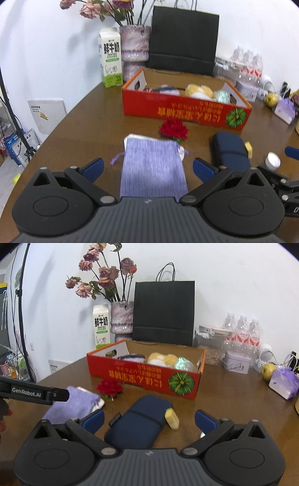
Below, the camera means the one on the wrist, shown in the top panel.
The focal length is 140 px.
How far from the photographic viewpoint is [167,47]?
1.486 ft

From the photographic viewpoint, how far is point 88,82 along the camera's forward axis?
2.229 feet

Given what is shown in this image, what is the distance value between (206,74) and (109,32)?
0.39 metres

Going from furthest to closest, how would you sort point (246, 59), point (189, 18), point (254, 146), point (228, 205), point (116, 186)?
point (246, 59), point (189, 18), point (254, 146), point (116, 186), point (228, 205)

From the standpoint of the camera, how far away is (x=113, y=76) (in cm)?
49.2

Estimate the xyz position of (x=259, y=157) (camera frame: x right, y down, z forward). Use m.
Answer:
(0.247, 0.074, 0.231)

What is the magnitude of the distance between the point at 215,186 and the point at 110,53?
49.9 centimetres

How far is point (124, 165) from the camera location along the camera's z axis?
0.642 feet

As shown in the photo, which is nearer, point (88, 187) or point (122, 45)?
point (88, 187)

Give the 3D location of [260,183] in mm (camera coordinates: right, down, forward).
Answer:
(75, 39, 63)

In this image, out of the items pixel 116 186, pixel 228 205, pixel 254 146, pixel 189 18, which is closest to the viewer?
pixel 228 205

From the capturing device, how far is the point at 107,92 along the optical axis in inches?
18.33

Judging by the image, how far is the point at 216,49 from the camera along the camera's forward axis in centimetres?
51.1

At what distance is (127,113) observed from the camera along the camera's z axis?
341 millimetres

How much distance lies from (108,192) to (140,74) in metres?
0.38

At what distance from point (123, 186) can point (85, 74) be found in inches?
26.32

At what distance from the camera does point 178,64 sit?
481 mm

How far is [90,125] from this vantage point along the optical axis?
1.016ft

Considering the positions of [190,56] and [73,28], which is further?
[73,28]

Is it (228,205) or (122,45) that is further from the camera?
(122,45)

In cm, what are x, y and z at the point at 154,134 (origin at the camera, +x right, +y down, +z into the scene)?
(1.3, 2.1, 29.0)

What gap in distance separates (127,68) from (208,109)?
0.37 meters

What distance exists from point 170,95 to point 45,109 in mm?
950
